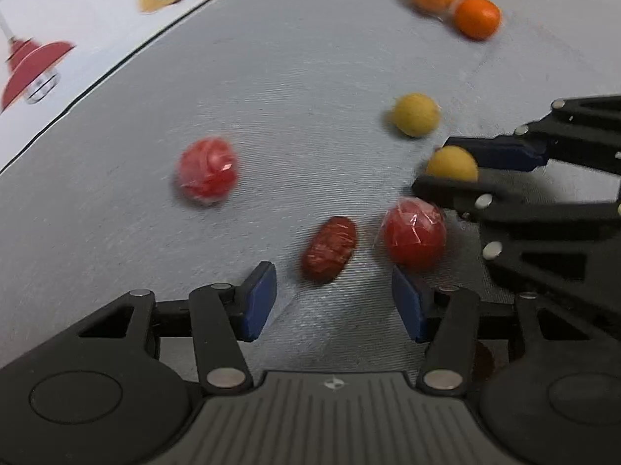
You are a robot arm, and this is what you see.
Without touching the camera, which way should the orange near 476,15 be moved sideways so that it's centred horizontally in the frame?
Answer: left
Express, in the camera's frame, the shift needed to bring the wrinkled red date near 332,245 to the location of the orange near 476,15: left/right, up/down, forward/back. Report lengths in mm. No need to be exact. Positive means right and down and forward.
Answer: (+108, -155, +88)
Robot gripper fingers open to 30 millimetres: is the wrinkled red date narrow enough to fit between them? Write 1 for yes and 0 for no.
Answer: 1
